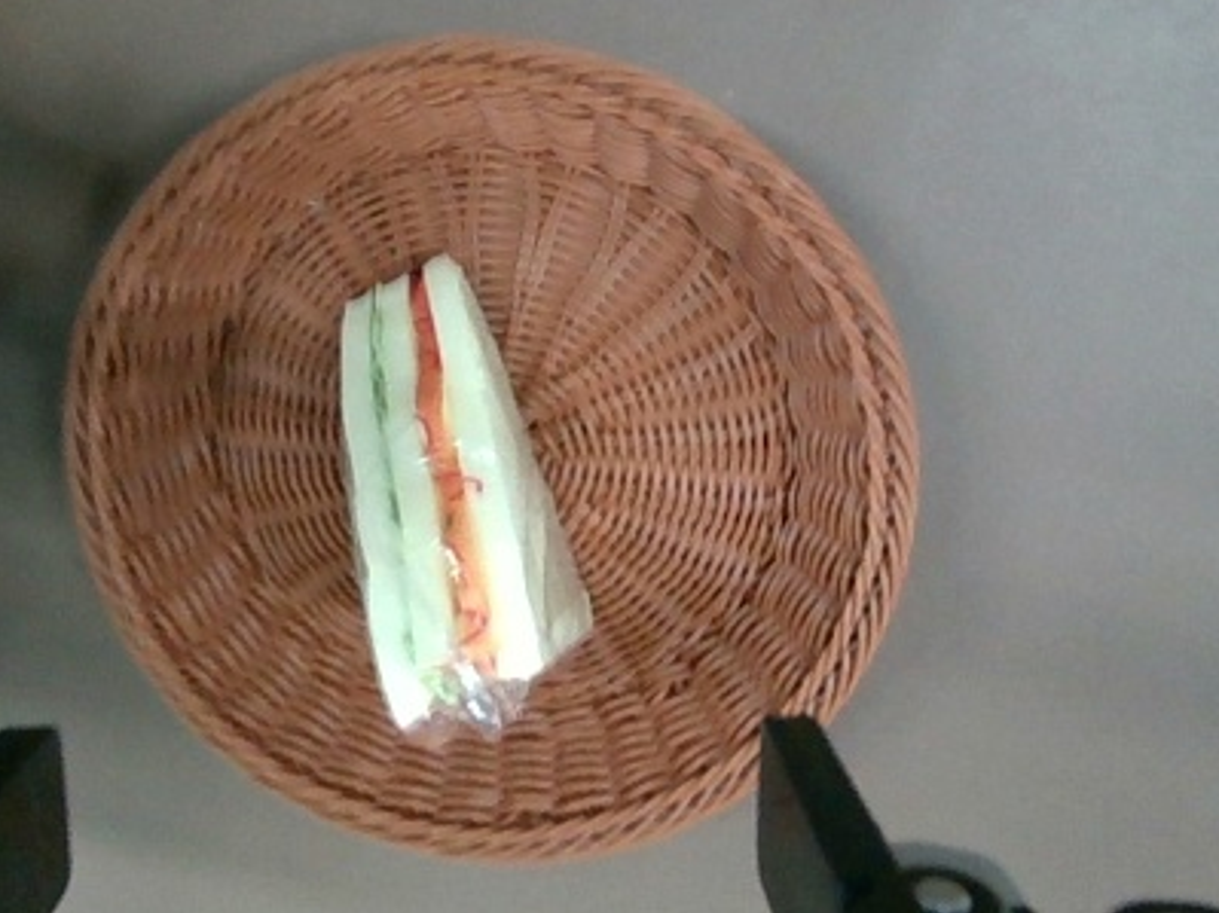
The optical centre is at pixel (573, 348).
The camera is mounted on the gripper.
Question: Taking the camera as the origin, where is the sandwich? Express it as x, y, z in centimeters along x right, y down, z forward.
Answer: (-3.9, 4.8, 36.2)

